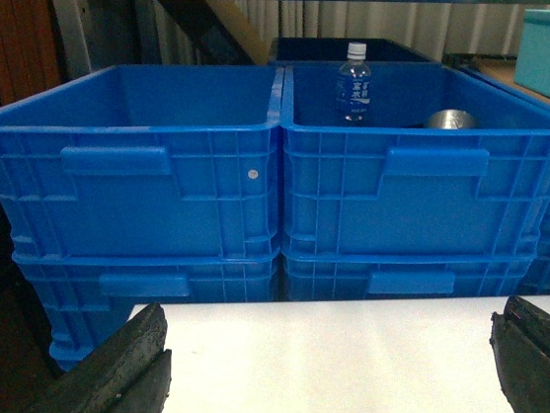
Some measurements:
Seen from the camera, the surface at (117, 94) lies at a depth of 730 mm.
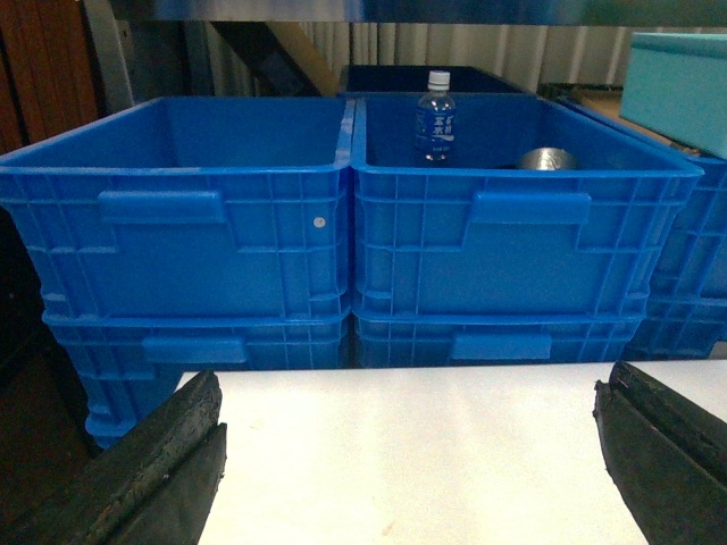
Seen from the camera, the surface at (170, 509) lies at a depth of 83 mm.
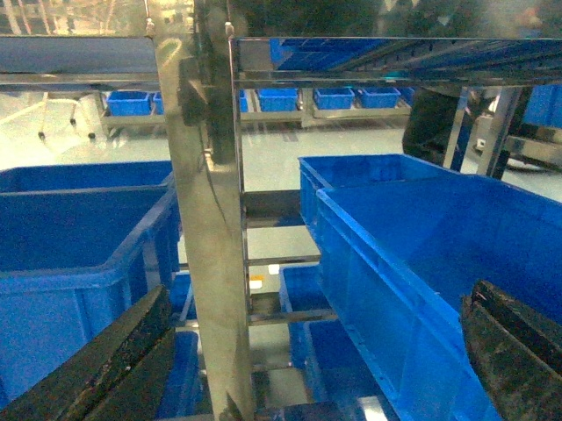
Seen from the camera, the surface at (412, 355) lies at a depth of 351 mm.
